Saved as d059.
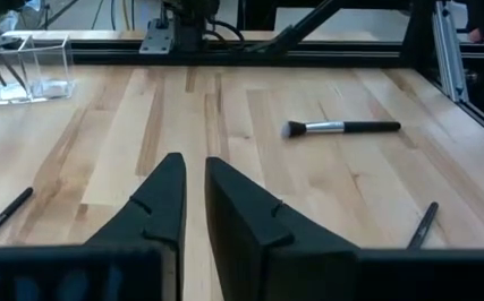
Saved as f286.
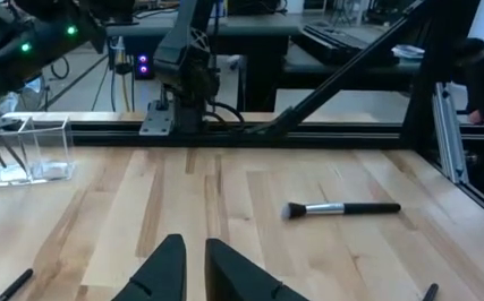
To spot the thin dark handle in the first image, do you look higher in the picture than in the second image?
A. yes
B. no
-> A
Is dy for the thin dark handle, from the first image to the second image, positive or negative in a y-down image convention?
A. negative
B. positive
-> B
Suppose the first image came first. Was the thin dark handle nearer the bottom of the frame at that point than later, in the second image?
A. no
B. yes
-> A
